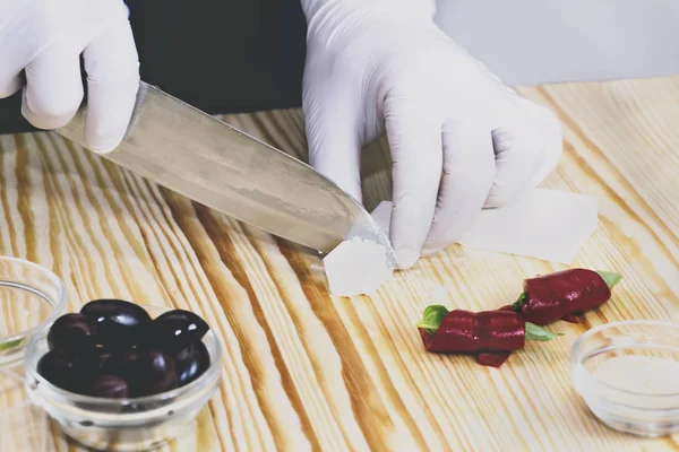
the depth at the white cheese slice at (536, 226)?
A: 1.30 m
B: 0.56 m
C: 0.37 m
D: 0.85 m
D
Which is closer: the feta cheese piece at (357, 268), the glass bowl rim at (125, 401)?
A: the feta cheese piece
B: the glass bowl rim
B
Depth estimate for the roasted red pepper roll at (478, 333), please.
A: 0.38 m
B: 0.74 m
B
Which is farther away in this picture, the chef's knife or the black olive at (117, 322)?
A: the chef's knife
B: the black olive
A
